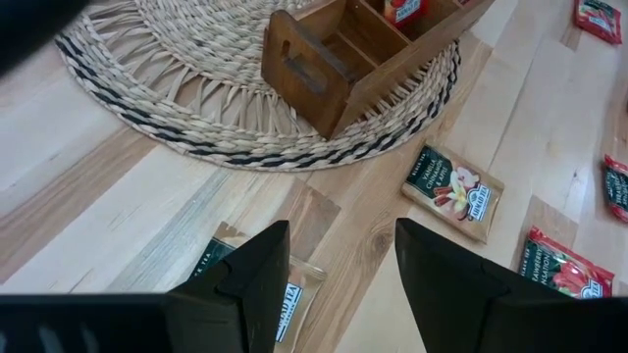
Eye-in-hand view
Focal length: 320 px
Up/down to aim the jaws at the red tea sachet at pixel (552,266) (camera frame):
down
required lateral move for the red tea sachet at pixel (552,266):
right
